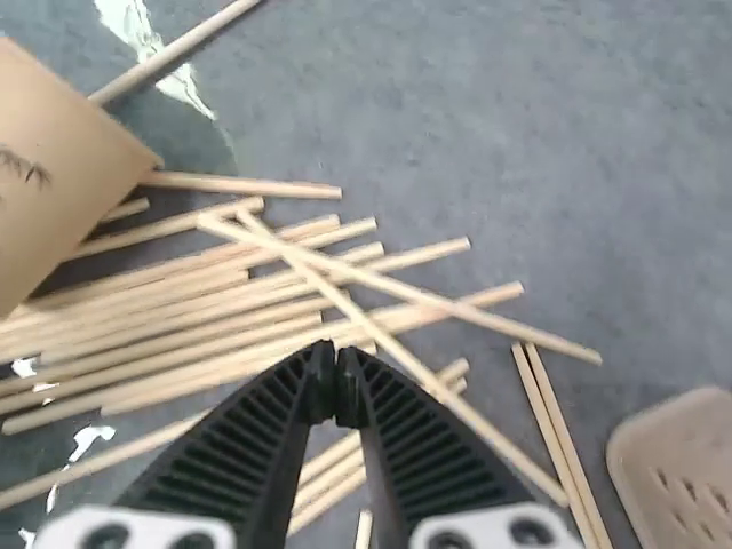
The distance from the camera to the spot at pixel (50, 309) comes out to twenty-three centimetres.
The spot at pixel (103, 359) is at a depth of twenty-three centimetres.
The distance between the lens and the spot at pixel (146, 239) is twenty-four centimetres.
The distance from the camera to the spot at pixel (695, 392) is twenty-five centimetres.
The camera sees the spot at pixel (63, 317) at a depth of twenty-three centimetres.
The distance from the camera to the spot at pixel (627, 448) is twenty-three centimetres.
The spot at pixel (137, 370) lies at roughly twenty-three centimetres from the camera.
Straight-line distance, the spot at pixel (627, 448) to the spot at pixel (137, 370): twenty-two centimetres.
